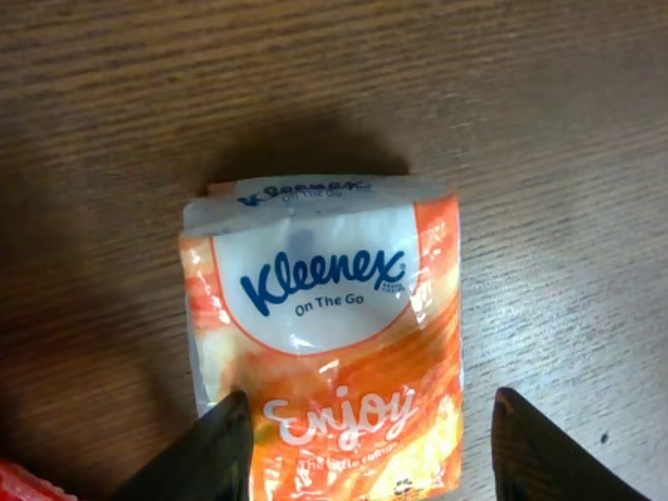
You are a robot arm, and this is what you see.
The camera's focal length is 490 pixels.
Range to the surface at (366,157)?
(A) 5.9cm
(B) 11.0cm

B

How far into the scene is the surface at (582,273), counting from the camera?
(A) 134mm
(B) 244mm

A

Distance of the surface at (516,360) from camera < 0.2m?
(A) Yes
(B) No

A

